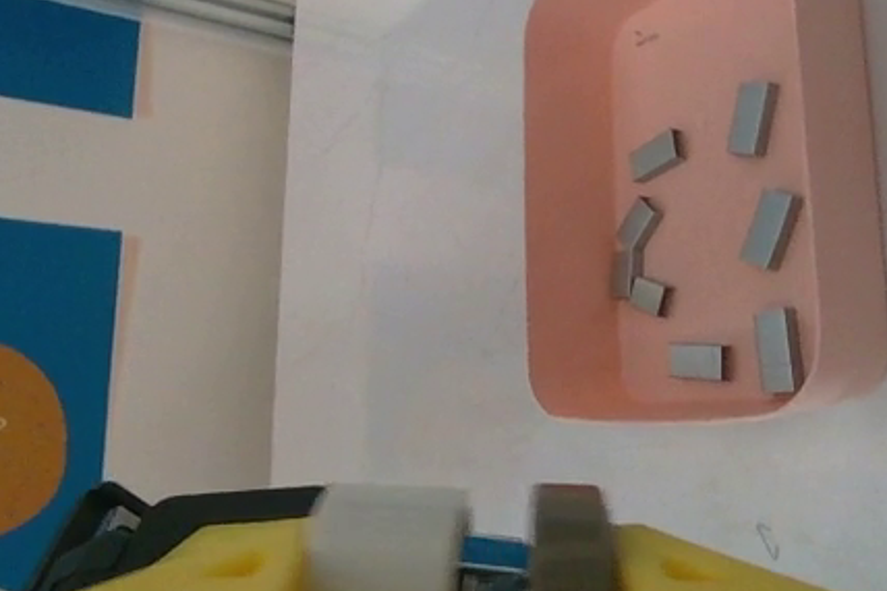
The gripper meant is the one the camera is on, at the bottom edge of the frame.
required lateral move for the pink tray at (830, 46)	right
